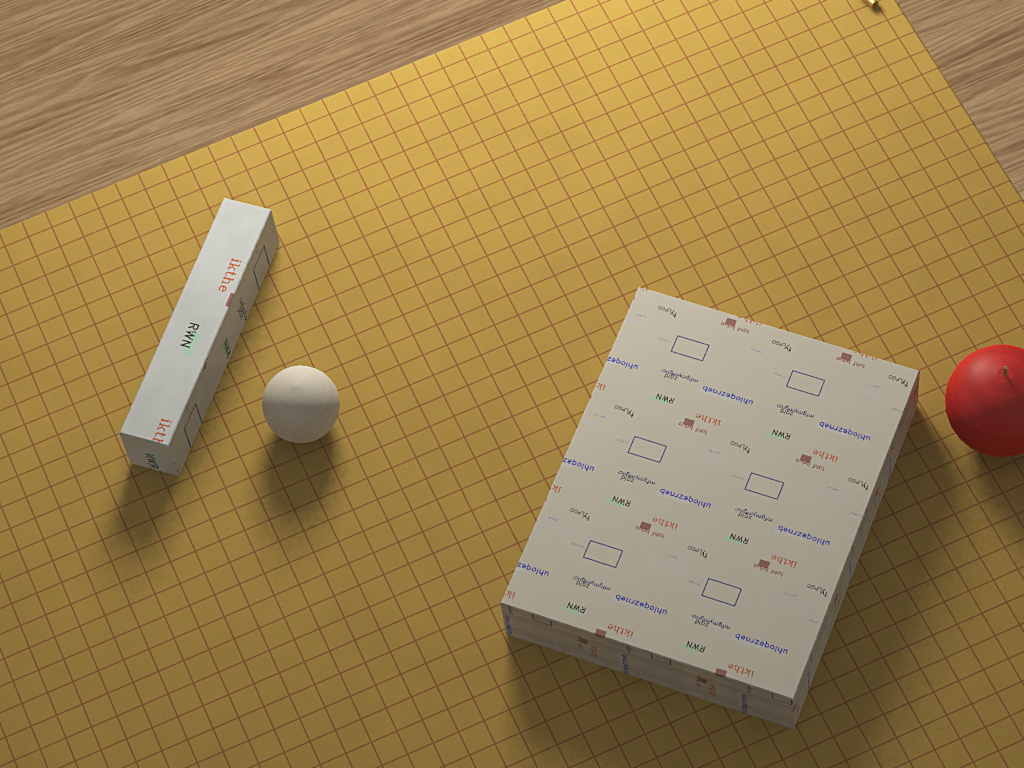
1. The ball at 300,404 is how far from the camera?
Approx. 221 centimeters.
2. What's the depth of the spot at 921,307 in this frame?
Approx. 227 centimeters.
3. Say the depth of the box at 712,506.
Approx. 215 centimeters.
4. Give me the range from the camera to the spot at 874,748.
Approx. 211 centimeters.
